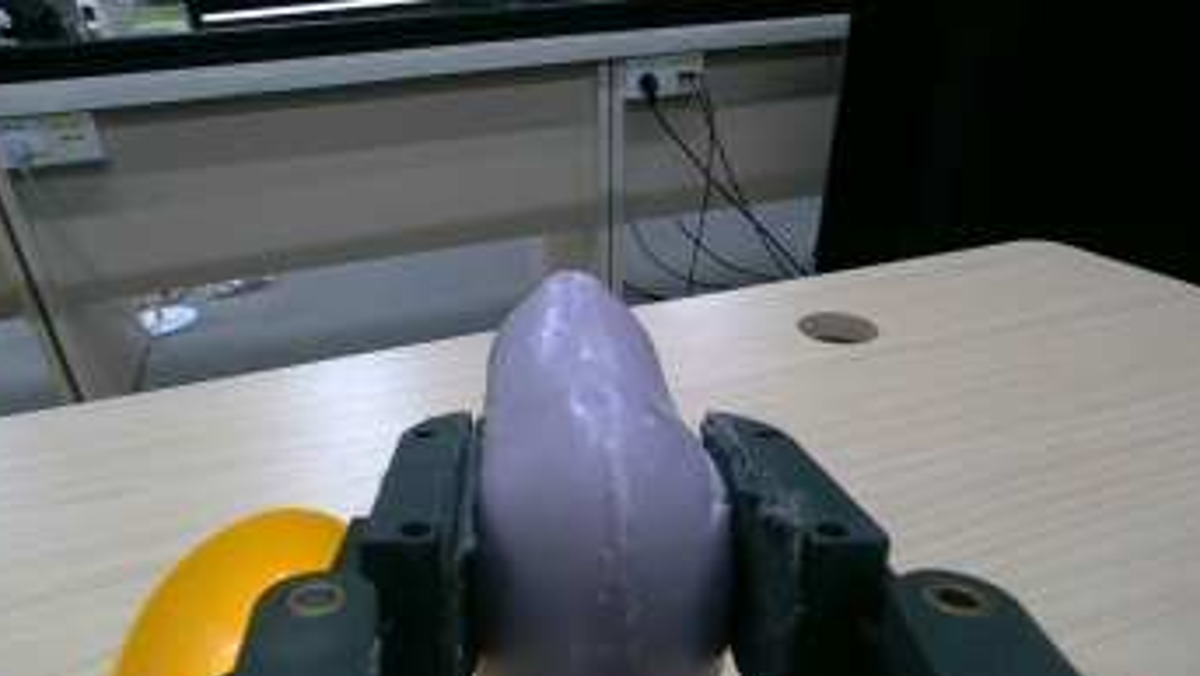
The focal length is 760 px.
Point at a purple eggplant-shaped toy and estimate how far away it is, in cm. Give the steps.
Position in the image: (600, 541)
Edges: (477, 539), (729, 539)
Apparent size = 729 - 477 = 252 px
True size: about 2.8 cm
Distance from the camera = focal length * true size / apparent size = 760 * 2.8 / 252 = 8.4 cm
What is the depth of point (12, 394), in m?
2.288
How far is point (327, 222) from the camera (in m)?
1.742
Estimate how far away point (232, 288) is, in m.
2.836
